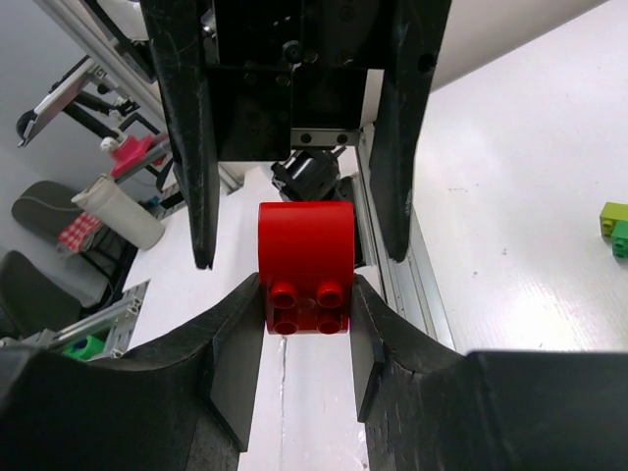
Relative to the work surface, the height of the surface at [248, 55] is 34.6 cm.
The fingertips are 28.8 cm off the work surface.
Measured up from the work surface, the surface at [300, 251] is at 31.1 cm.
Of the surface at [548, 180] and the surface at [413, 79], the surface at [548, 180] is lower.
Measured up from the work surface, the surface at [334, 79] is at 31.2 cm.
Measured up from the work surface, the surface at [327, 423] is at 0.0 cm.
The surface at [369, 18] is 33.1 cm above the work surface.
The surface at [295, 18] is 34.7 cm above the work surface.
